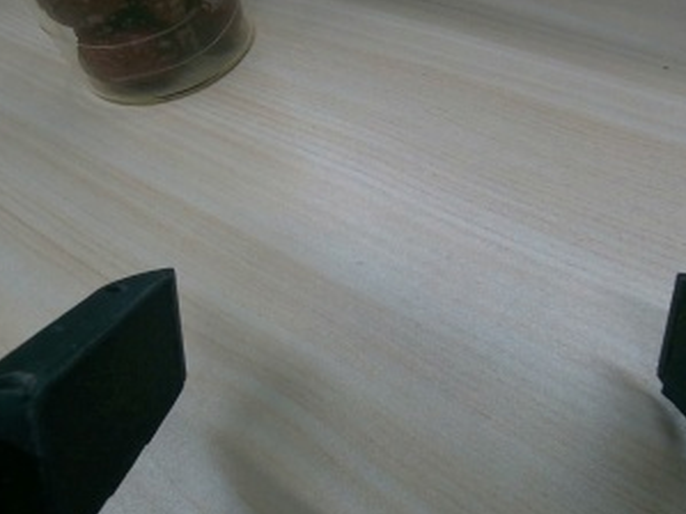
If I'm looking through this camera, how far away is the point at [246, 411]?
~11 centimetres
How far off is the point at [363, 152] from whoever took this picture?
~14 centimetres
Which one's nearer, the point at [370, 154] or the point at [462, 8]?
the point at [370, 154]
Which one is closer to the lens, the point at [180, 21] or the point at [28, 92], in this image?
the point at [180, 21]
Estimate how far from the lens the point at [198, 175] is.
~15 centimetres
Straight-line distance, the point at [180, 21] to the point at [28, 92]?
~7 centimetres
Next, the distance between the point at [363, 152] and the point at [462, 8].
~8 centimetres
need distance the point at [198, 175] to the point at [370, 154]
~5 centimetres
